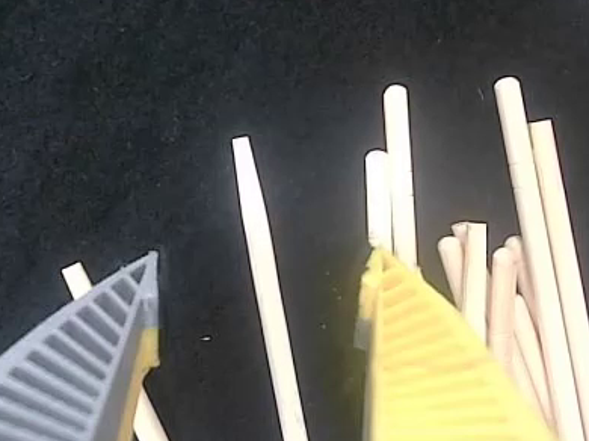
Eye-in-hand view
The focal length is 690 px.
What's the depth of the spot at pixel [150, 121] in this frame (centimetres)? In camera coordinates, the spot at pixel [150, 121] has a depth of 15.7cm.
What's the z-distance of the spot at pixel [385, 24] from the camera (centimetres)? The camera is separated from the spot at pixel [385, 24] by 16.8cm.
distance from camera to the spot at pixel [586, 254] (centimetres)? The spot at pixel [586, 254] is at a depth of 18.1cm.
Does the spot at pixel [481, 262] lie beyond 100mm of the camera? yes
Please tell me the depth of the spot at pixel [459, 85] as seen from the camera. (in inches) The spot at pixel [459, 85] is at a depth of 6.8in.
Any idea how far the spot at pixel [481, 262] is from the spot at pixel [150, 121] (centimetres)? A straight line from the spot at pixel [481, 262] to the spot at pixel [150, 121] would be 8.7cm long.
